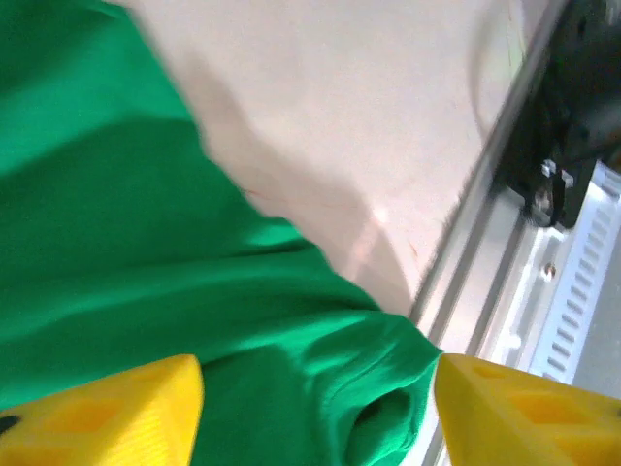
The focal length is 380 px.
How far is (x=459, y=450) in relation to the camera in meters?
0.08

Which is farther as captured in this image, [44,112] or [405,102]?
[405,102]

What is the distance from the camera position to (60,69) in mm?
160

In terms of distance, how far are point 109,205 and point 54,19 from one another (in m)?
0.09

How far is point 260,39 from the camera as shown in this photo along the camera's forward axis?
221 millimetres

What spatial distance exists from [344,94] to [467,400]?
0.20m

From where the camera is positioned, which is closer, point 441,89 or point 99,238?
point 99,238

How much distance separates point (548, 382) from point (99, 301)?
0.16 metres

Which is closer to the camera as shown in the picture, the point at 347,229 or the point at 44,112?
the point at 44,112

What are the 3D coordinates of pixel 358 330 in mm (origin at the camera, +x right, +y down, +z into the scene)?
(24, 49, 191)

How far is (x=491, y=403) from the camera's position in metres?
0.07

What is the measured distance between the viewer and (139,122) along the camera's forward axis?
0.591 ft

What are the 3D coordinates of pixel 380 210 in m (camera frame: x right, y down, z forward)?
(0.043, -0.014, 0.234)

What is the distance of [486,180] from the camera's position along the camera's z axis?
0.854 ft

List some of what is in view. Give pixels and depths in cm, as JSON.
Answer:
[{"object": "shirt", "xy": [146, 243], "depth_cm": 17.2}]

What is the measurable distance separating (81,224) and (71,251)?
12mm

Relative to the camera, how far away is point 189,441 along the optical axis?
0.288 feet

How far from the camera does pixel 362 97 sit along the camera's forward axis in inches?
9.34
